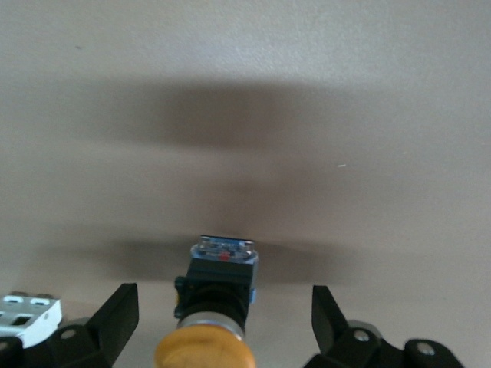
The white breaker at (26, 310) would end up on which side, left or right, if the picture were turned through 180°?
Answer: right
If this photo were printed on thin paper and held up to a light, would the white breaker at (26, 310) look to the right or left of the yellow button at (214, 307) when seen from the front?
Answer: left
